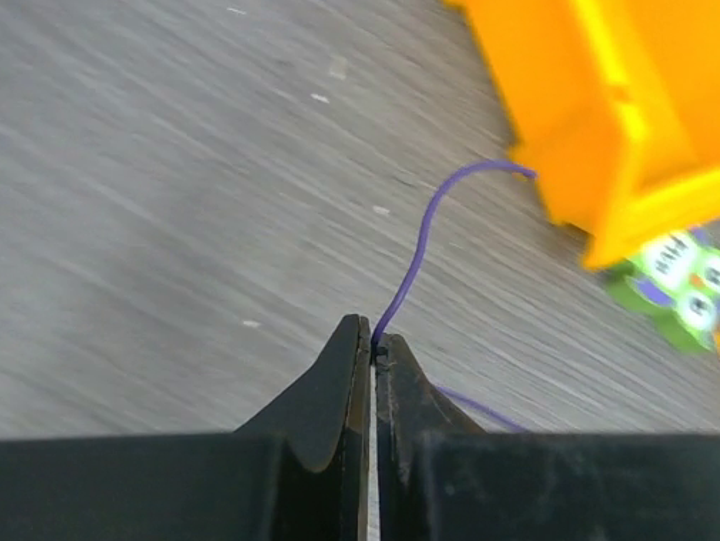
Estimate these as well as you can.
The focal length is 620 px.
Input: Depth estimate for pixel (257, 246), please. Measure in meters.
Output: Roughly 0.247 meters.
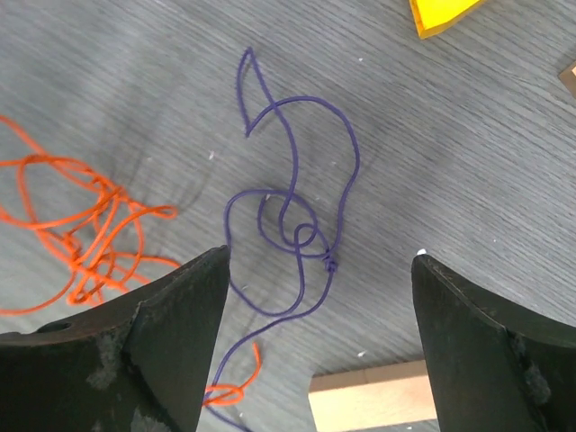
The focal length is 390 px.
Input: Depth estimate for the wooden block at (370, 405), please. Measure in meters.
Output: Roughly 0.189 meters.
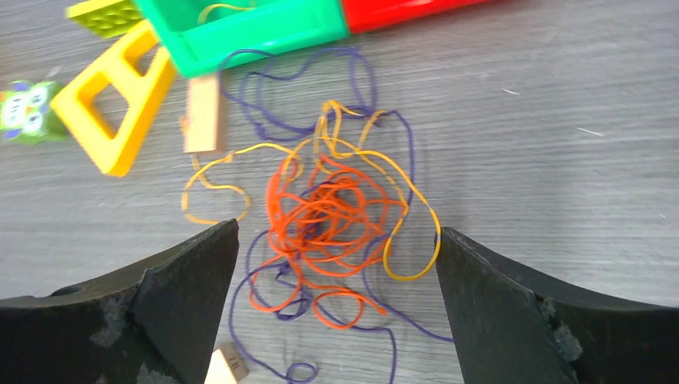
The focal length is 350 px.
Input: Depth estimate for the small block at (202, 112), please. Measure in meters.
Output: Roughly 0.250 meters.
